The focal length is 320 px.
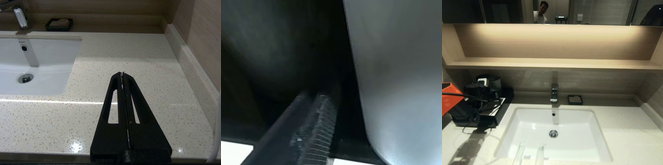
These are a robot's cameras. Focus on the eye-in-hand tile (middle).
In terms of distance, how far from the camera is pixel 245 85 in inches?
7.03

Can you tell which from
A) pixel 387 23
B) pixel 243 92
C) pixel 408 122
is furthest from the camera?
pixel 243 92

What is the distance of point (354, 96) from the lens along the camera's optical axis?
0.16m

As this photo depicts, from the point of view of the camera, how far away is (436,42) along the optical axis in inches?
2.90

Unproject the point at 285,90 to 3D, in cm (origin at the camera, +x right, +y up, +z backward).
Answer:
(-2.0, -0.4, -16.3)

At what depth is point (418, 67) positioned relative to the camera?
0.270 ft

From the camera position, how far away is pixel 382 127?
0.12 meters

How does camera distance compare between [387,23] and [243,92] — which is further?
[243,92]

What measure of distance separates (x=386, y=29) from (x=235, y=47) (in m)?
0.08

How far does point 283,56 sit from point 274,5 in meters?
0.03

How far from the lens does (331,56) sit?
0.15 metres

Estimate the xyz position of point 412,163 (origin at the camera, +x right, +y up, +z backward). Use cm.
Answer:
(3.2, -3.3, -12.7)

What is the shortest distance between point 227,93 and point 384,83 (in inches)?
4.06

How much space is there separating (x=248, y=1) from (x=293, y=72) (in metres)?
0.04

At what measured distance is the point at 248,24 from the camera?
0.433 feet

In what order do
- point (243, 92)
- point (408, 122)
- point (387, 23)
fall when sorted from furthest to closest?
point (243, 92) > point (408, 122) > point (387, 23)

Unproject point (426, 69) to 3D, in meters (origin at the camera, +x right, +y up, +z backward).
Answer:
(0.025, 0.004, -0.082)

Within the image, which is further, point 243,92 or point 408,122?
point 243,92

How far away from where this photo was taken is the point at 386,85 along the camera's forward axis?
9.8cm

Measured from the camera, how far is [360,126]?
6.01 inches

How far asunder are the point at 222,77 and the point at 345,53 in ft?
0.22

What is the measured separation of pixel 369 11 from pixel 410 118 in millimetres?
42

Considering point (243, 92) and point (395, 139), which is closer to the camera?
point (395, 139)
